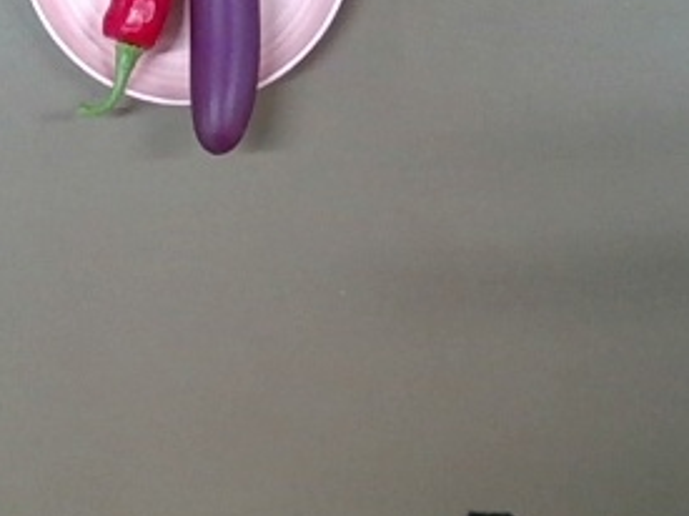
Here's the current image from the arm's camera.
Report the depth value at point (597, 13). Use meters. Round it.
0.60 meters or so.

What's the z-distance of point (417, 437) from the camera? Use meters. Round it.
Looks like 0.65 meters.

Determine whether point (467, 361) is positioned at a distance of less than 1.5 meters from the camera. True or false?
true

Is distance camera to point (492, 41) smaller than 0.4 meters? True or false?
false

how far apart point (78, 136) and point (417, 437)
Use meters. Round it.
That's roughly 0.29 meters.

Calculate the distance from point (86, 492) to point (597, 13). Use meters. Round it.
Around 0.45 meters.

